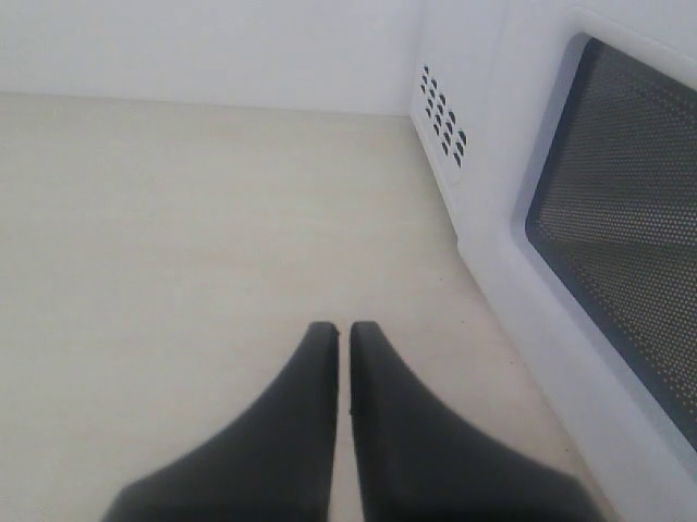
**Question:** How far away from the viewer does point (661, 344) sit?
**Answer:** about 25.1cm

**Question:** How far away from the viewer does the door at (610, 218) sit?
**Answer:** about 27.6cm

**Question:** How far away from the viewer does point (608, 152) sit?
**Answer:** about 27.3cm

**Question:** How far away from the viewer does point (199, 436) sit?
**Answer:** about 29.9cm

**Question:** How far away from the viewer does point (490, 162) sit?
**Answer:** about 38.4cm

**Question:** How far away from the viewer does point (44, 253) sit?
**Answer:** about 41.5cm

